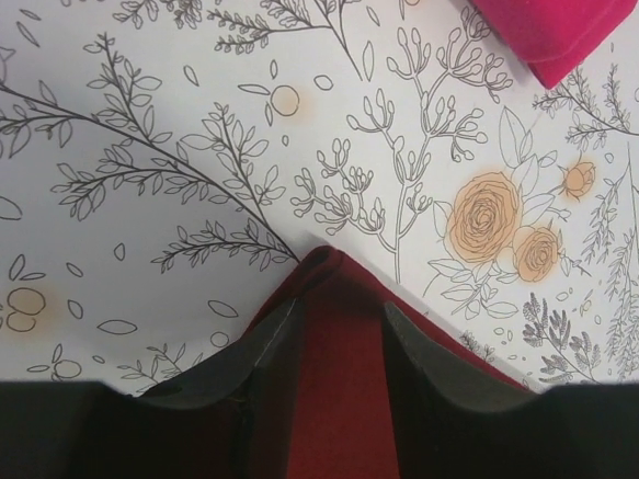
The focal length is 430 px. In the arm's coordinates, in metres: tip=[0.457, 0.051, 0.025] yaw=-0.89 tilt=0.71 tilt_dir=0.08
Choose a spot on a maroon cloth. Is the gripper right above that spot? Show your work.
Maroon cloth: pixel (342, 474)
Spot straight below the gripper: (327, 300)
Error right in the image ~ 0.009 m
Error up in the image ~ -0.088 m
Image right, in the arm's axes = (cos(yaw), sin(yaw)) = (cos(-0.89), sin(-0.89)) = (0.629, -0.777)
Image up, in the arm's axes = (-sin(yaw), cos(yaw)) = (0.777, 0.629)
Move = error right * image right + error up * image up = 0.009 * (0.629, -0.777) + (-0.088) * (0.777, 0.629) = (-0.063, -0.062) m
Target = tip + move = (0.457, 0.051) + (-0.063, -0.062) = (0.394, -0.011) m
Distance to move = sqrt((-0.063)**2 + (-0.062)**2) = 0.088 m
Lined up (within 0.02 m)? 0.088 >= 0.02, so no
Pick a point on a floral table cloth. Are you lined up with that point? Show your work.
Floral table cloth: pixel (195, 138)
Spot straight below the gripper: (327, 300)
Error right in the image ~ -0.040 m
Error up in the image ~ 0.057 m
Image right, in the arm's axes = (cos(yaw), sin(yaw)) = (cos(-0.89), sin(-0.89)) = (0.629, -0.777)
Image up, in the arm's axes = (-sin(yaw), cos(yaw)) = (0.777, 0.629)
Move = error right * image right + error up * image up = -0.040 * (0.629, -0.777) + 0.057 * (0.777, 0.629) = (0.019, 0.067) m
Target = tip + move = (0.457, 0.051) + (0.019, 0.067) = (0.476, 0.118) m
Distance to move = sqrt(0.019**2 + 0.067**2) = 0.070 m
Lined up (within 0.02 m)? 0.070 >= 0.02, so no
